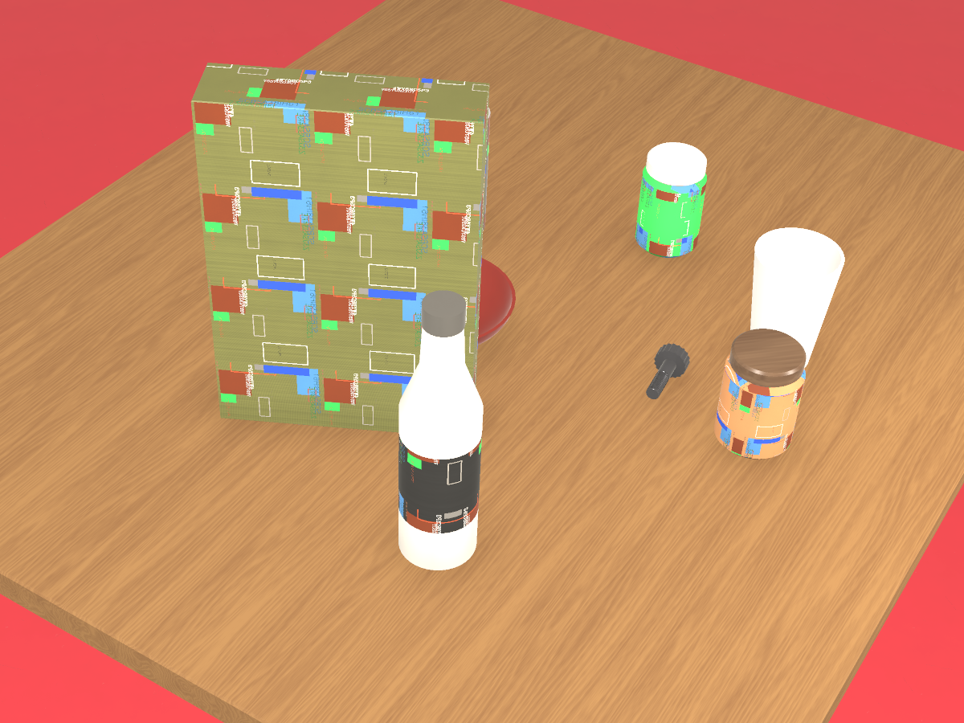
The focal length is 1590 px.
Distance from camera: which is greater, the surface at 471,67 or the cup @ 794,295?
The surface at 471,67 sits farther back.
how far away is the bolt @ 667,368 from the camera in this shot
Report lengths in feet.
Approximately 4.4 feet.
Give me the direct distance from the cup @ 794,295 to the jar @ 760,394. Report lengths in feet.
Best guess: 0.4 feet.
the depth at the surface at 418,414? Report lengths in feet.
I'd estimate 3.6 feet.
